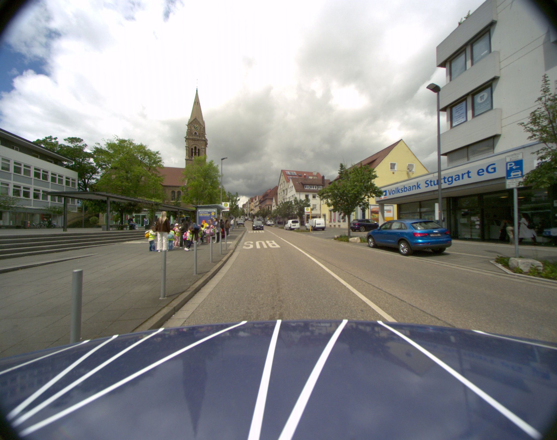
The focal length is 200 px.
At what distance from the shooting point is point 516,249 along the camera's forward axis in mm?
9257

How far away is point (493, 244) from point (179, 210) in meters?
28.0

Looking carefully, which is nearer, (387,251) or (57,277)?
(57,277)

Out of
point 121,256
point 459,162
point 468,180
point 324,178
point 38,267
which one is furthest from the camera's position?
point 324,178

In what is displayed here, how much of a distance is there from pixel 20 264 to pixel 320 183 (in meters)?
51.3

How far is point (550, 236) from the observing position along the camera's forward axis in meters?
9.29

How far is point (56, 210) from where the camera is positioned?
30.5 metres

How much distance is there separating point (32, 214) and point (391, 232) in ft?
188

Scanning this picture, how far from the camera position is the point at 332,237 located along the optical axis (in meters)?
19.5

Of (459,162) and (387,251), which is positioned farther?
(459,162)

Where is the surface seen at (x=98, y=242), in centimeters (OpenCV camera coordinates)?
(-982, 108, 1062)

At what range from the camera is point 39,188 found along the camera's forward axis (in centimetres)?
3125

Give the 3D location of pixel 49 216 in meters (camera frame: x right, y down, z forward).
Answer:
(-38.84, -0.96, 32.98)

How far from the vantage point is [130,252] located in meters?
9.14

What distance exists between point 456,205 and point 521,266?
10721mm

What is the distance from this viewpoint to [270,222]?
55158mm

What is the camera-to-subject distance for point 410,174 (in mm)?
28495

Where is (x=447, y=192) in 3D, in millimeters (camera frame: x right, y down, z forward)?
(10435, -1829, 12192)

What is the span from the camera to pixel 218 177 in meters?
50.7

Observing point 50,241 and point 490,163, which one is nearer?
point 50,241

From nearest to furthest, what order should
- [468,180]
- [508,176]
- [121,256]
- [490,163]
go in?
[508,176] < [121,256] < [490,163] < [468,180]

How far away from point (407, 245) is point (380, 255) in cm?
150

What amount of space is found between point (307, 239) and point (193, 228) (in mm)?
10519
